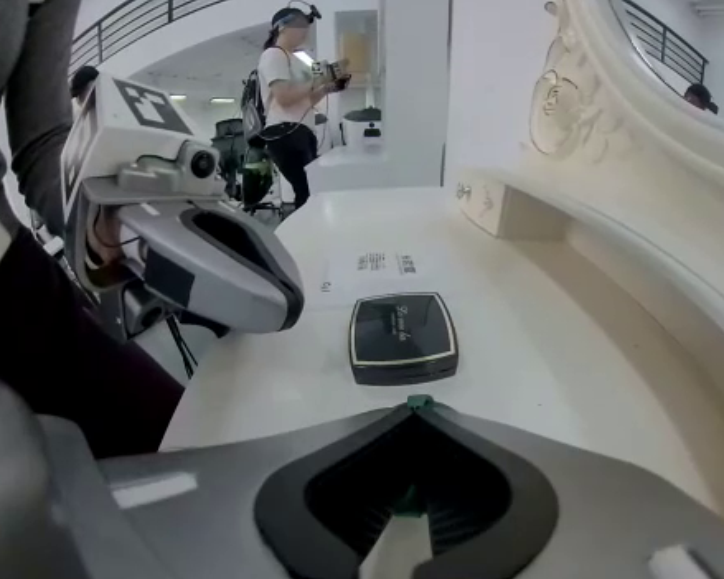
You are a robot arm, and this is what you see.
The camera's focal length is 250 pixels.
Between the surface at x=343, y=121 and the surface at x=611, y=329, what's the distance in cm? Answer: 263.1 centimeters
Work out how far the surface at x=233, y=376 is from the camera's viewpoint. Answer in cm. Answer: 16.7 centimeters
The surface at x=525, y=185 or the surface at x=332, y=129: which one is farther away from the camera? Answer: the surface at x=332, y=129
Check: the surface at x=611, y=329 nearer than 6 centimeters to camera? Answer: no
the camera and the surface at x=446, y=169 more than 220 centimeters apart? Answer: no
